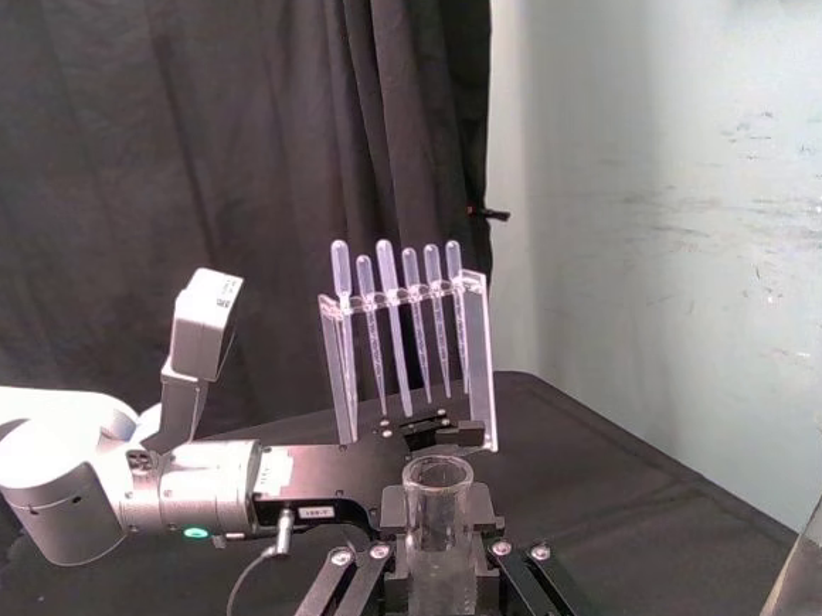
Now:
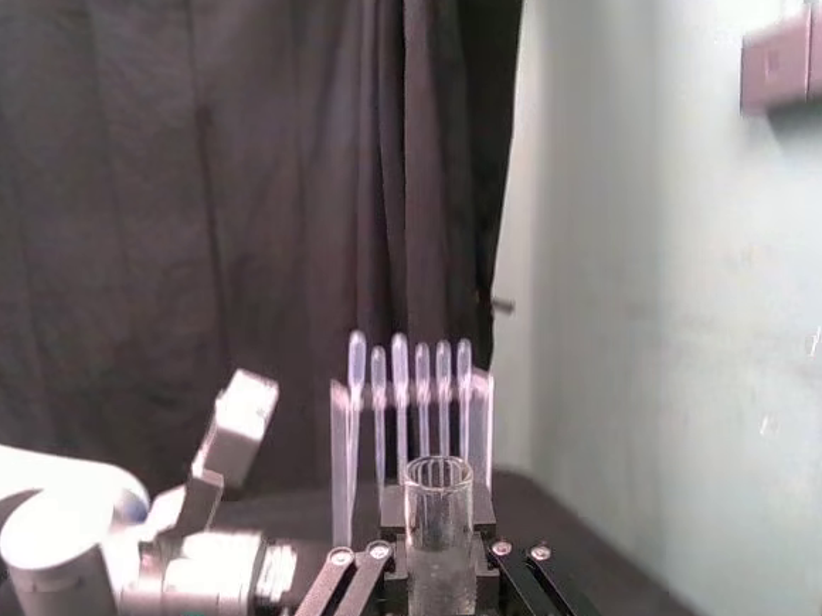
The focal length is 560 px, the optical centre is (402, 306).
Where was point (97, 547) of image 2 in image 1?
[86, 465]
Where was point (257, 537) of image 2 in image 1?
[250, 445]
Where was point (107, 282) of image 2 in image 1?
[93, 235]
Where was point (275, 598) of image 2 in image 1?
[274, 495]
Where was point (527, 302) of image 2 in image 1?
[523, 209]
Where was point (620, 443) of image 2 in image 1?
[626, 338]
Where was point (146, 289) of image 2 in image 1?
[134, 237]
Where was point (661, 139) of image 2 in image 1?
[647, 9]
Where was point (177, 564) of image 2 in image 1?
[172, 475]
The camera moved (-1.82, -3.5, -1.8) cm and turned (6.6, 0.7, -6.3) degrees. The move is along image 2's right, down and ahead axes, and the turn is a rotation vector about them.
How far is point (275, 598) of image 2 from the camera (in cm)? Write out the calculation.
Match in image 1: (274, 495)
Lens distortion: small
Corrected for the turn = (274, 495) rotated by (-6.6, -0.7, 6.3) degrees = (236, 554)
Disparity in y = 554 - 598 = -44 px
Pixels from centre = 554 - 306 = 248 px
Depth = (focal length * move down - pixels from centre * move ahead) / disparity = (560 * (-3.5) - 248 * (-1.8)) / (-44) = (-1960 - (-446.4)) / (-44) = -1513.6 / (-44) = 34.4 cm
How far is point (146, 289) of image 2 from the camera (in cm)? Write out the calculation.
Match in image 1: (134, 237)
Lens distortion: small
Corrected for the turn = (134, 237) rotated by (-6.6, -0.7, 6.3) degrees = (134, 272)
Disparity in y = 272 - 289 = -17 px
Pixels from centre = 272 - 306 = -34 px
Depth = (focal length * move down - pixels from centre * move ahead) / disparity = (560 * (-3.5) - (-34) * (-1.8)) / (-17) = (-1960 - 61.2) / (-17) = -2021.2 / (-17) = 118.9 cm
